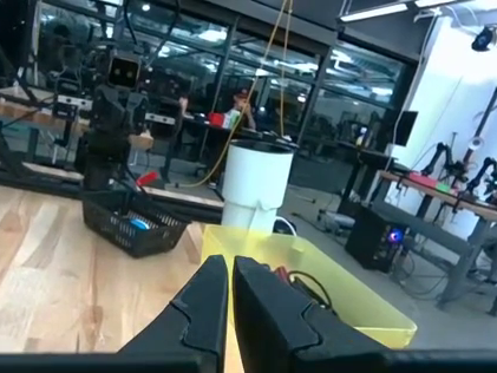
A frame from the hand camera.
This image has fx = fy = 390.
Q1. Determine if the white cylinder sits right or left of the yellow bin seen at (368, 313) in the picture.
1. left 2. right
A1. 1

Q2. Tell me the move, in the camera's own directions (left/right, up/down, forward/back), that brings the black basket seen at (103, 216) to where the yellow bin seen at (368, 313) is.
1. 358 millimetres left, 121 millimetres up, 97 millimetres back 2. 358 millimetres right, 121 millimetres up, 97 millimetres back 3. 358 millimetres right, 121 millimetres down, 97 millimetres back 4. 358 millimetres left, 121 millimetres down, 97 millimetres back
A2. 3

Q3. Is the white cylinder less broad than 220 millimetres?
1. No 2. Yes
A3. 2

Q4. In the image, to move the yellow bin seen at (368, 313) to the white cylinder, is the direction down or up?
1. up 2. down
A4. 1

